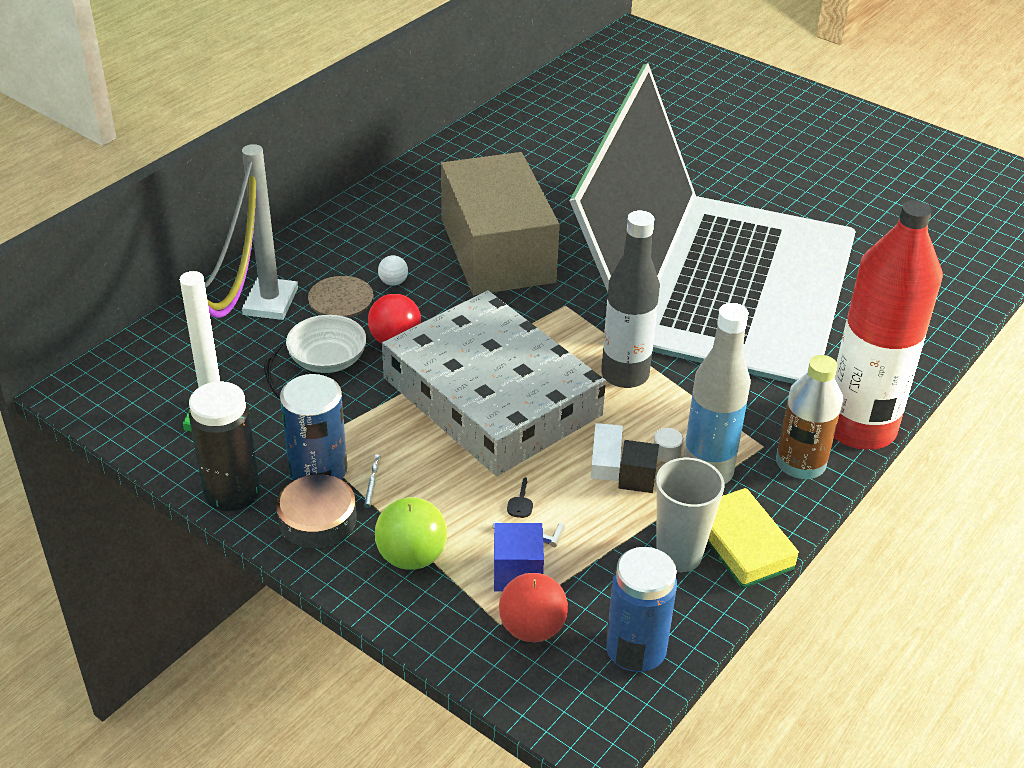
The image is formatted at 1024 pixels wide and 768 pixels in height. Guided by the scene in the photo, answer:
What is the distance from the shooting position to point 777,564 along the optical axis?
1452mm

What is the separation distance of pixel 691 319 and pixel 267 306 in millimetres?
546

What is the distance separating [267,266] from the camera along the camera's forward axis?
5.720 ft

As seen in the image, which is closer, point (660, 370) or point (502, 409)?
point (502, 409)

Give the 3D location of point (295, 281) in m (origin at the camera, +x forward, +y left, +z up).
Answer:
(1.808, 0.285, 0.135)

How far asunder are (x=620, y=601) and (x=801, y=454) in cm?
35.5

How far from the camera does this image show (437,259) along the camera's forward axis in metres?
1.88

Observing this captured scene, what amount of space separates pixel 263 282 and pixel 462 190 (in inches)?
11.46

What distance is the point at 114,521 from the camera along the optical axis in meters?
1.90

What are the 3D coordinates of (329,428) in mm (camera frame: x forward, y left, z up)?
(1487, 197, -48)

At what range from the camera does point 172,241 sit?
175.5 centimetres

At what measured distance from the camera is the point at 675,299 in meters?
1.80

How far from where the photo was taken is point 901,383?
155.2 centimetres

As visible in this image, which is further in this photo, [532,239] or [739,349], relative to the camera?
[532,239]

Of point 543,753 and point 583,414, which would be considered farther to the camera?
point 583,414

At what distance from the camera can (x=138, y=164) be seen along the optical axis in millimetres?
3223

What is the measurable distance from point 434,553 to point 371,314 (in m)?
0.39
